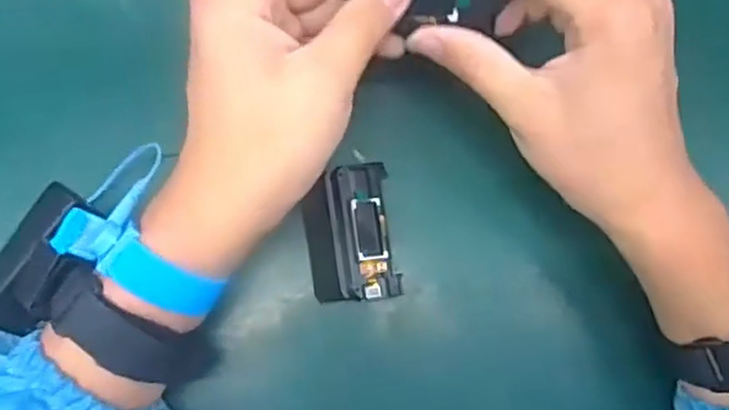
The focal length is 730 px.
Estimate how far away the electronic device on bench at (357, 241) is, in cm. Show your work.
Endpoints: (341, 164), (359, 302)
Real size: about 7.4 cm
Size in pixels = sqrt((359 - 341)^2 + (302 - 164)^2) = 139 px
Distance from the camera = focal length * real size / size in pixels = 730 * 7.4 / 139 = 38.9 cm
